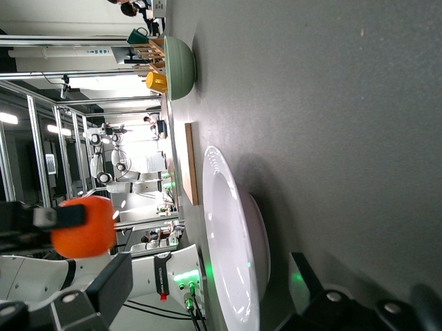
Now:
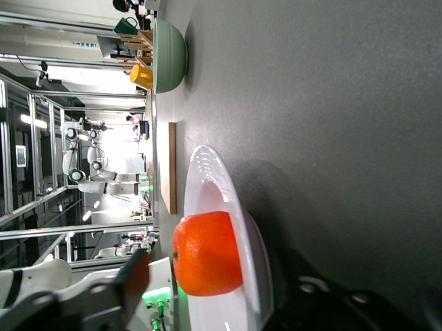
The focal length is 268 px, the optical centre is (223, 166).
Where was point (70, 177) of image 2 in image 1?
[98, 180]
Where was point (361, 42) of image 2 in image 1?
[298, 78]
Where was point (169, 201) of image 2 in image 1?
[191, 194]
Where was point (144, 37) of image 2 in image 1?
[155, 45]
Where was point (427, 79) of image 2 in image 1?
[325, 105]
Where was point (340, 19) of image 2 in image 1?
[287, 61]
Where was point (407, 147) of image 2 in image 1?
[321, 143]
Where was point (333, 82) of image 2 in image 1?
[287, 101]
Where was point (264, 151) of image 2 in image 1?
[255, 147]
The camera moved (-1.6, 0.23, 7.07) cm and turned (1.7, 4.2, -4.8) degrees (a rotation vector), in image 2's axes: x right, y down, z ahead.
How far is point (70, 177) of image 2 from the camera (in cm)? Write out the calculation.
In image 1: (98, 180)
Lens distortion: small
Corrected for the turn = (98, 180) rotated by (-1.7, -4.2, 4.8) degrees = (72, 177)
Disparity in x = 72 - 70 = 2 px, too small to triangulate
Estimated depth: about 238.7 cm
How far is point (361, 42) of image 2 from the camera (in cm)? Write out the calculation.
In image 1: (298, 78)
Lens distortion: small
Corrected for the turn = (298, 78) rotated by (-1.7, -4.2, 4.8) degrees = (283, 94)
Disparity in x = 283 - 361 = -78 px
Pixels from centre = 283 - 223 = 60 px
Depth = (focal length * move right - pixels from centre * move ahead) / disparity = (268 * (-1.6) - 60 * 7.07) / (-78) = (-428.8 - 424.2) / (-78) = -853 / (-78) = 10.9 cm
